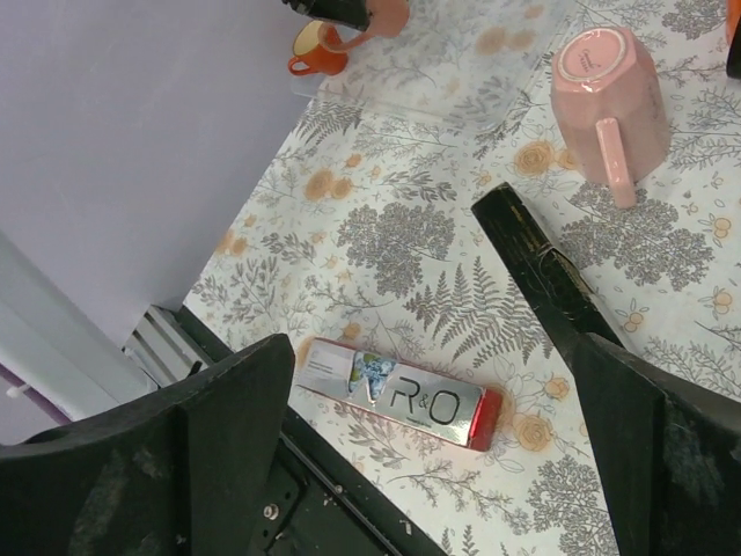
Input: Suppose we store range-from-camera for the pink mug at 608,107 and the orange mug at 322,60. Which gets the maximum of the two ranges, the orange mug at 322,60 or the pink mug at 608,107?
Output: the orange mug
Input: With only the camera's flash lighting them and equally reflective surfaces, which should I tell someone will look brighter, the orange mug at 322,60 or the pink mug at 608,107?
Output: the pink mug
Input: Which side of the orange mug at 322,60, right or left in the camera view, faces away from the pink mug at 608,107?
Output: left
